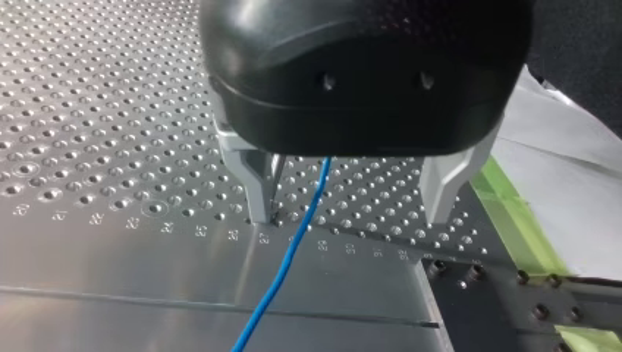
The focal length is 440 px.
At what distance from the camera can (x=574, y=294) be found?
33.7cm

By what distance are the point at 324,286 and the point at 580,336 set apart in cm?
17.5

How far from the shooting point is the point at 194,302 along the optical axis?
239 millimetres

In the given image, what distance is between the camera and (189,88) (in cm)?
40.6

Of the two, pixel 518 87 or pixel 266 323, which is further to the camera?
pixel 518 87

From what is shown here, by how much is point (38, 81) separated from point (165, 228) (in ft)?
0.604

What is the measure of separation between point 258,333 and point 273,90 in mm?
179

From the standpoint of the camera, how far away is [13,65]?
360 mm

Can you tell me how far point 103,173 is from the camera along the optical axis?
0.965 feet

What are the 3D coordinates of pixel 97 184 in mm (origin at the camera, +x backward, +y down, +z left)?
(-286, -4, 140)

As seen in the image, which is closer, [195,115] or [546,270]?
[546,270]

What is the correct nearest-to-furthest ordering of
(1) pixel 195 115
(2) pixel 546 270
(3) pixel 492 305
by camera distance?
(3) pixel 492 305 → (2) pixel 546 270 → (1) pixel 195 115

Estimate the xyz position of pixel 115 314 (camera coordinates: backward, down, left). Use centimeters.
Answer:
(-22.2, 6.2, 10.0)

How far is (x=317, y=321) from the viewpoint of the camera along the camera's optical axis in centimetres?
25.2

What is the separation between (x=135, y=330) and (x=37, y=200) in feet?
0.352

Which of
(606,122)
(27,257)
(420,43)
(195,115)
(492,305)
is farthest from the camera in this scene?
(606,122)

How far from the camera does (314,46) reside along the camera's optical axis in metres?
0.080

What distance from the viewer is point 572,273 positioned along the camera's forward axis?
0.353m

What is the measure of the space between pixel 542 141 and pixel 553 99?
257mm

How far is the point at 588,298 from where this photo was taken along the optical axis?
1.110ft

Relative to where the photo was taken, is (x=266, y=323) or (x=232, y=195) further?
(x=232, y=195)

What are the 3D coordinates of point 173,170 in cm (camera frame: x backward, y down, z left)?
(-31.5, -1.3, 10.0)

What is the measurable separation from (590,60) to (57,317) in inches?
33.09
